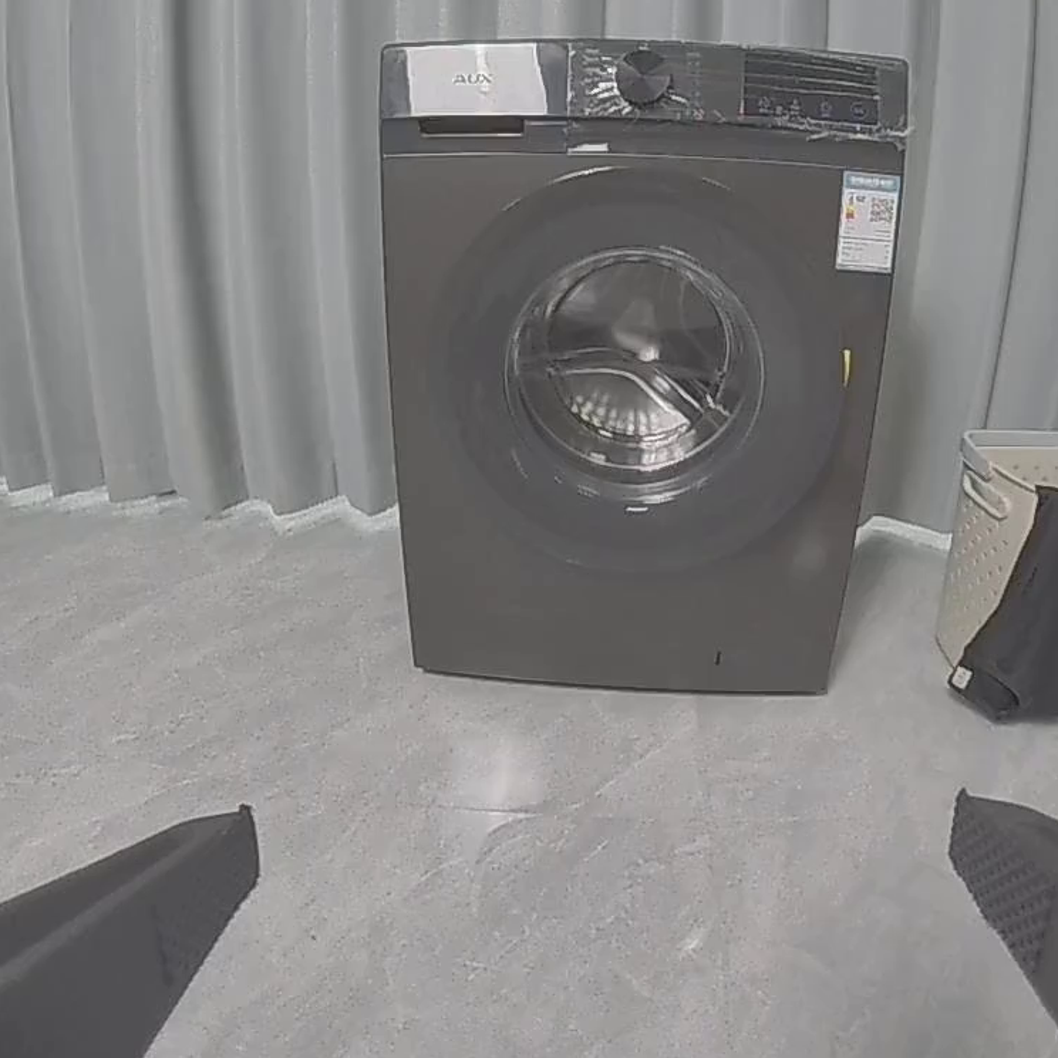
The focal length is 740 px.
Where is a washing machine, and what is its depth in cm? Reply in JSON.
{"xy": [640, 248], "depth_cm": 80.5}
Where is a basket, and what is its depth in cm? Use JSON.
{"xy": [991, 468], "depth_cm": 94.7}
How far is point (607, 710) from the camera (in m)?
0.995
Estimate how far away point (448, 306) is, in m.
0.821
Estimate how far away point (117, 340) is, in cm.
141.7
